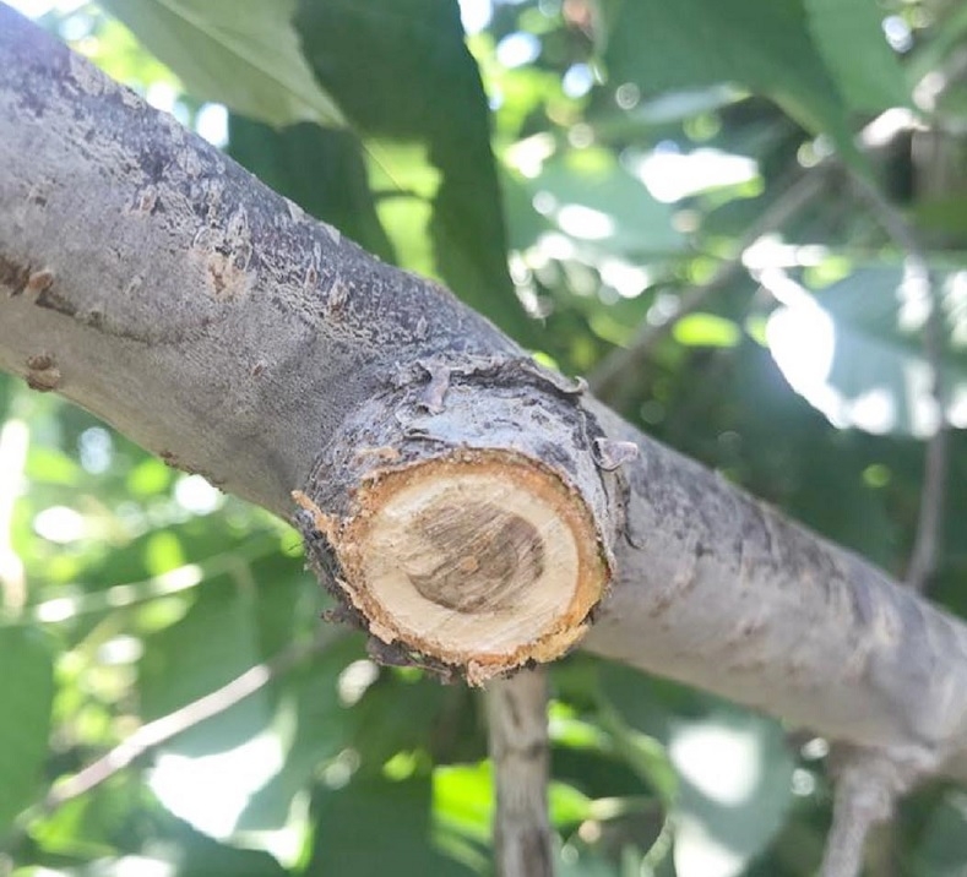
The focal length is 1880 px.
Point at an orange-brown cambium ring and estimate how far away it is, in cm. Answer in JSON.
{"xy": [471, 560], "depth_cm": 24.8}
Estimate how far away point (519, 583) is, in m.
0.250
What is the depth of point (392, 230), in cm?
35.9
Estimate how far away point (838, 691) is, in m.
0.354
